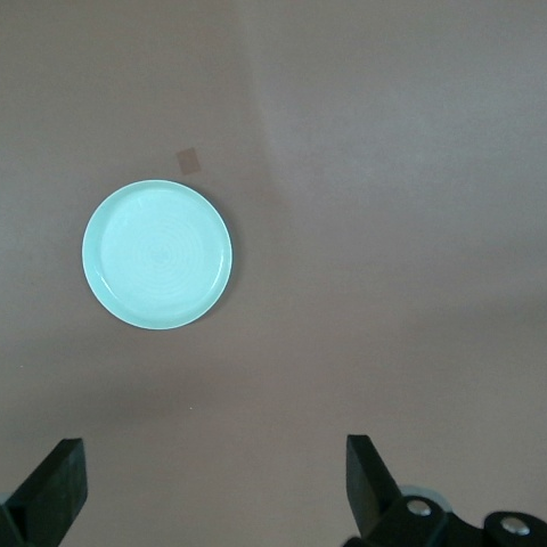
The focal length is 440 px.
**What's the forward offset of the plate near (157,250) from the fingertips along the tool axis?**
Depth-wise, along the approach, the plate lies in front of the fingers by 40.1 cm.

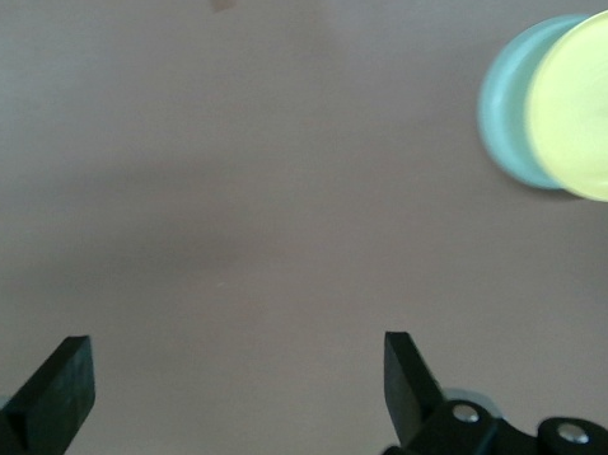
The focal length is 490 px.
**What's the forward offset of the yellow plate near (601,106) from the fingertips along the tool axis?**
Depth-wise, along the approach, the yellow plate lies in front of the fingers by 26.6 cm.

